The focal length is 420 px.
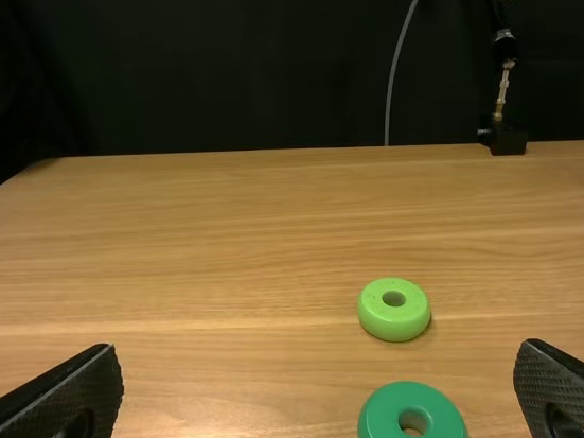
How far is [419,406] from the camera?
0.725 ft

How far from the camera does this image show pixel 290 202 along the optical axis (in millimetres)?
474

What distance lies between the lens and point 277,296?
1.107 feet

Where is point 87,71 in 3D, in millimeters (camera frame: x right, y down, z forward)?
(-333, -240, 684)

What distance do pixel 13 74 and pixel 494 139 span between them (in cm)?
70.0

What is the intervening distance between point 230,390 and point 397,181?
0.330 m

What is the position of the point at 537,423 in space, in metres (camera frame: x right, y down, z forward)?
(0.044, 0.037, 0.072)

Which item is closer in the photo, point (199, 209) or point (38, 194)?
point (199, 209)

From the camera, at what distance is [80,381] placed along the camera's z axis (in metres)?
0.071

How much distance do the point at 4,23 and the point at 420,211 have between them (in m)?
0.649

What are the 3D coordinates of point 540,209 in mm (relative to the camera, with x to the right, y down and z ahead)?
(265, -10, 428)

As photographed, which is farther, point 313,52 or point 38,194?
point 313,52

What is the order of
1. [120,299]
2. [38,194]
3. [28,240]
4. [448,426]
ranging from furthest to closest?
[38,194] > [28,240] > [120,299] > [448,426]

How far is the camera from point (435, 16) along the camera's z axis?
0.611m

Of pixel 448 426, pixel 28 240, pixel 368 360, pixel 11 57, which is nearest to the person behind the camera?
pixel 448 426

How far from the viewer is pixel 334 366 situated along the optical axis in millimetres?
273

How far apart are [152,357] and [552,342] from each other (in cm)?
27.7

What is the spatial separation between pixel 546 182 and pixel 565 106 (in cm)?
29.1

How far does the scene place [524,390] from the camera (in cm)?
7.6

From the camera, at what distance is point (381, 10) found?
61.7 cm

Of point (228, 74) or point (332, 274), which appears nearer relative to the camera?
point (332, 274)

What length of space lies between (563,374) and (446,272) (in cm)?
29.6

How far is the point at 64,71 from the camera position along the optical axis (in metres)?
0.686
